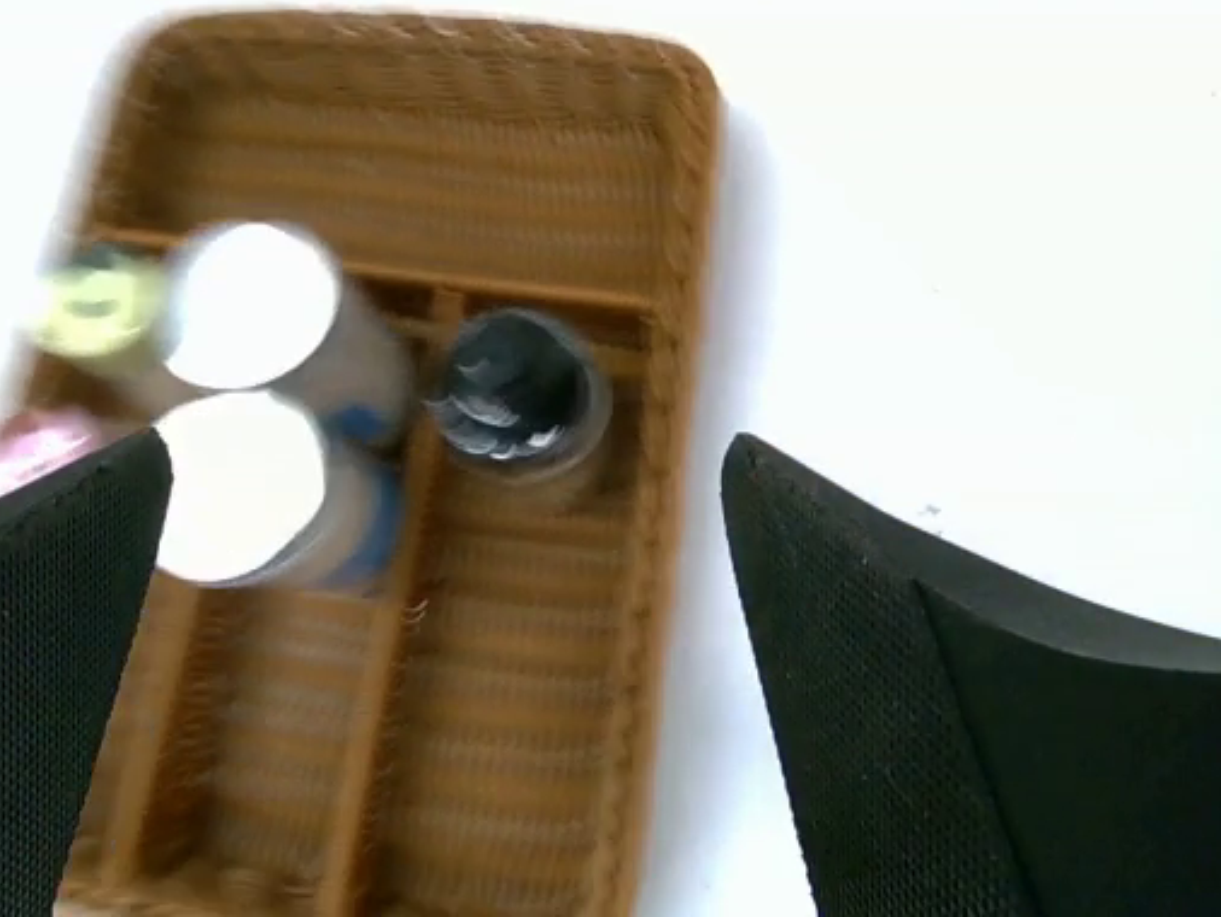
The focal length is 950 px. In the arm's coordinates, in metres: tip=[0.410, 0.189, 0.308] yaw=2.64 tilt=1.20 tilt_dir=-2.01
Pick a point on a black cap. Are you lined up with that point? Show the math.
Black cap: at (515, 392)
Spot straight below the gripper: (576, 581)
Error right in the image ≈ -0.010 m
Error up in the image ≈ 0.054 m
Image right, in the arm's axes = (cos(yaw), sin(yaw)) = (cos(2.64), sin(2.64)) = (-0.877, 0.481)
Image up, in the arm's axes = (-sin(yaw), cos(yaw)) = (-0.481, -0.877)
Move = error right × image right + error up × image up = -0.010 × (-0.877, 0.481) + 0.054 × (-0.481, -0.877) = (-0.017, -0.052) m
Target = tip + move = (0.410, 0.189) + (-0.017, -0.052) = (0.393, 0.137) m
Length of the move = √((-0.017)² + (-0.052)²) = 0.055 m
Lined up (within 0.02 m)? 0.055 ≥ 0.02, so no
